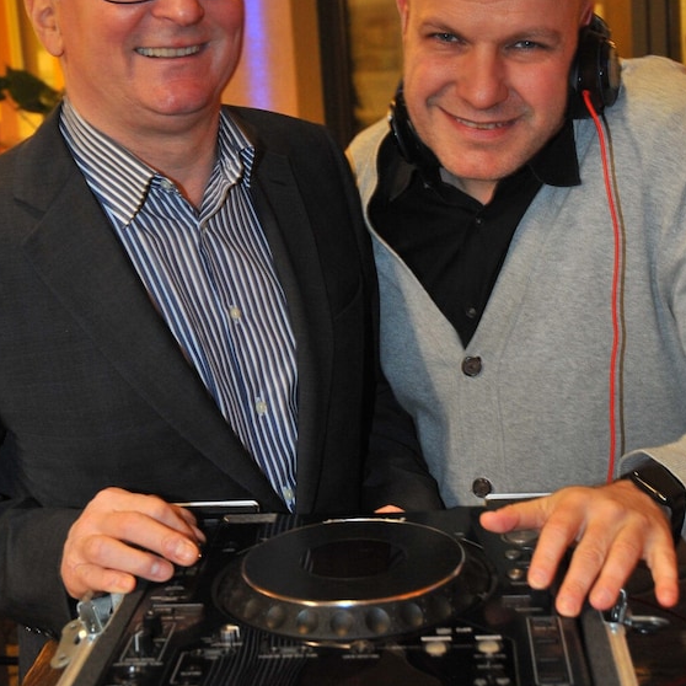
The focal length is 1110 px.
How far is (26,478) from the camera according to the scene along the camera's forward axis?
4.54 ft

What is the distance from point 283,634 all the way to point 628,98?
1057mm

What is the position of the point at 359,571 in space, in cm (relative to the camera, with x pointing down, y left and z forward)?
(16, -1, 81)

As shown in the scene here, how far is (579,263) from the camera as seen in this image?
1.50 metres

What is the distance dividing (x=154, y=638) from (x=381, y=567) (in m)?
0.17

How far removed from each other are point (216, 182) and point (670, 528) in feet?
2.50

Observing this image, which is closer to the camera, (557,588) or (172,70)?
(557,588)

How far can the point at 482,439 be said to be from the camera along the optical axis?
154cm

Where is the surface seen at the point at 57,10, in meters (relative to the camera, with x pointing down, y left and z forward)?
(-0.44, 0.38, 1.44)

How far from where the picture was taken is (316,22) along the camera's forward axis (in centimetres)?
549

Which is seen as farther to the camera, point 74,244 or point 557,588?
point 74,244

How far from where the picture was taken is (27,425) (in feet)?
4.35

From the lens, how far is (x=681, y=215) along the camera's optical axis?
1.43 m

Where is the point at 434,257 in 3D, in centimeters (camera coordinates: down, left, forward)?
(-12, -13, 163)

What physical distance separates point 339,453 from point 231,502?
1.60 ft

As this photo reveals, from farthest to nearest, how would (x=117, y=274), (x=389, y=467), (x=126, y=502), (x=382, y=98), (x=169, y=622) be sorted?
1. (x=382, y=98)
2. (x=389, y=467)
3. (x=117, y=274)
4. (x=126, y=502)
5. (x=169, y=622)

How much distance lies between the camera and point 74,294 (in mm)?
1309

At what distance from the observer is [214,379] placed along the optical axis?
139 centimetres

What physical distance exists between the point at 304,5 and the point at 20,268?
4431 millimetres

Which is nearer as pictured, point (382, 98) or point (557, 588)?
point (557, 588)

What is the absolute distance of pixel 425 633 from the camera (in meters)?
0.74

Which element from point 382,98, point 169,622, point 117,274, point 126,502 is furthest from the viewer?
point 382,98

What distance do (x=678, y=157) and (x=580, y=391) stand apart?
330 mm
